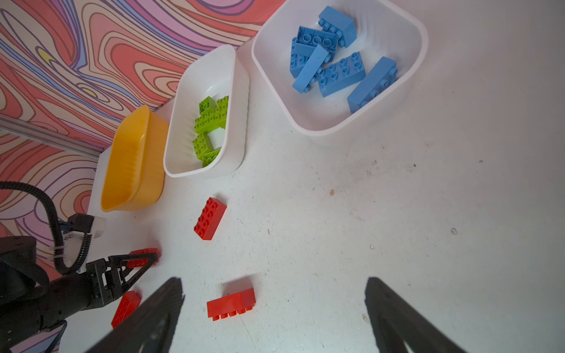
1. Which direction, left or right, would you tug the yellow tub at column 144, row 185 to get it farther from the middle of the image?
Left
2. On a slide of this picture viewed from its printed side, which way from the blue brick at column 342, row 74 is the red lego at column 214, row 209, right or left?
Left
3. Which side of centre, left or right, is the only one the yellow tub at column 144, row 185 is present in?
Left
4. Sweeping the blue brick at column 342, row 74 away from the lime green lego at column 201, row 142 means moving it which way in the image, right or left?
Right
